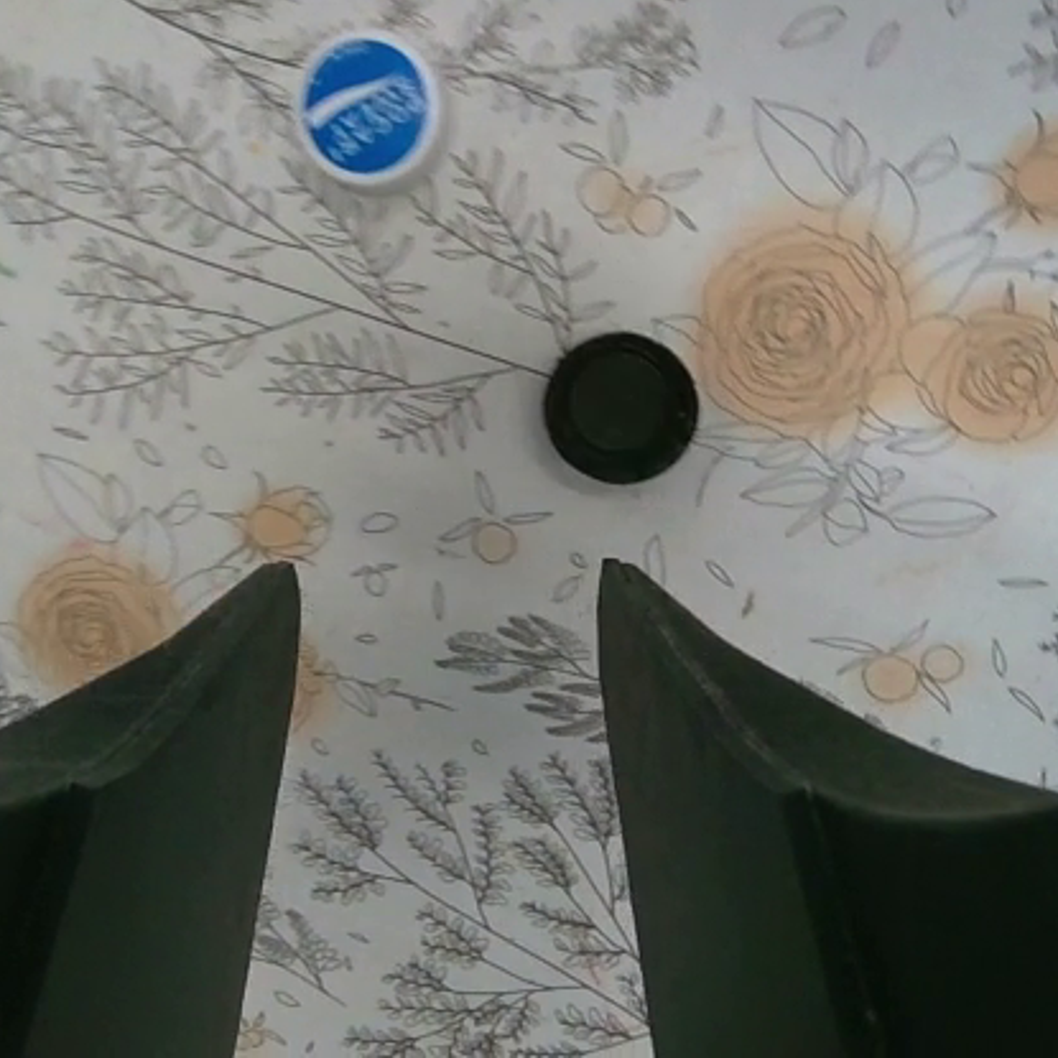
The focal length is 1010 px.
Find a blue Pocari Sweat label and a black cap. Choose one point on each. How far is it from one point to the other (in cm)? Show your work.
Blue Pocari Sweat label: pixel (363, 95), depth ~ 18.9 cm
Black cap: pixel (623, 406), depth ~ 20.3 cm
Difference in the image plane ~ 7.8 cm
Depth difference = 20.3 - 18.9 = 1.4 cm
Straight-line distance = sqrt(difference in the image plane**2 + depth difference**2) = sqrt(7.8**2 + 1.4**2) = 7.9 cm
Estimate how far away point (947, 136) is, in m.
0.19
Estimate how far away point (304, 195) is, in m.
0.21
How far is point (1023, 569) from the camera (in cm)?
20.5
